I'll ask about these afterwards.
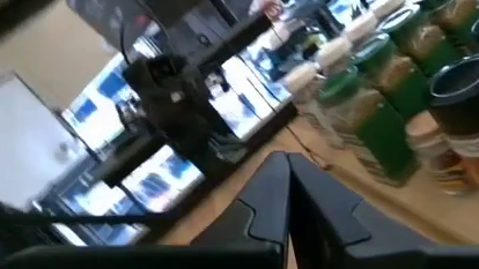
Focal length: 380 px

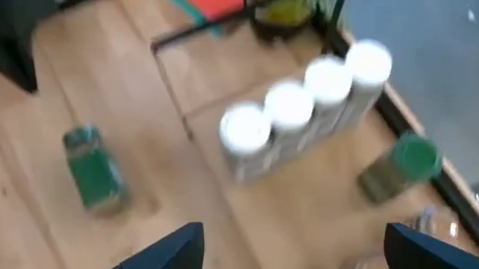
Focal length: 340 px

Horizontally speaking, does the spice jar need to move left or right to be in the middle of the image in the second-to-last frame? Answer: left
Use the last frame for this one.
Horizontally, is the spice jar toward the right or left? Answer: left
